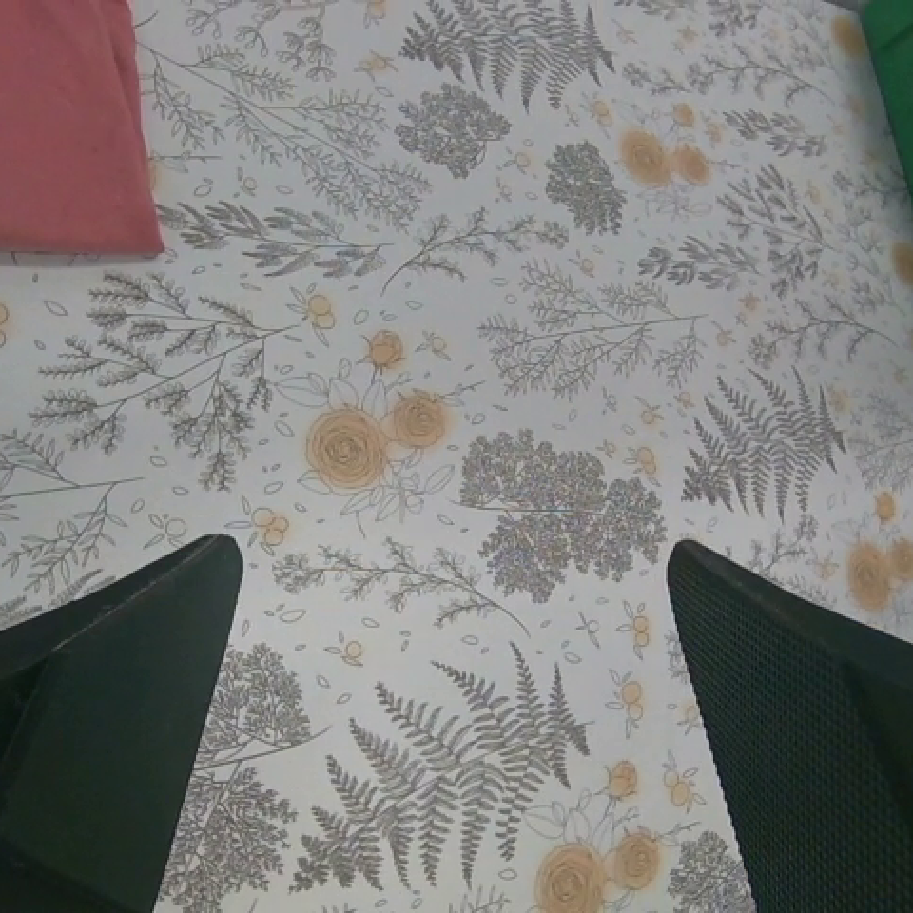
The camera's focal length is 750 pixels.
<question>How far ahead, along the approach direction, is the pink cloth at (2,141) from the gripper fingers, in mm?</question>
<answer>approx. 209 millimeters</answer>
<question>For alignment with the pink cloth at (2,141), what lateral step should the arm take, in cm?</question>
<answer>18.4 centimeters left</answer>
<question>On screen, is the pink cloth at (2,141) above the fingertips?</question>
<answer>yes</answer>
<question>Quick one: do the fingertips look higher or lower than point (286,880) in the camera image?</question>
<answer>higher</answer>
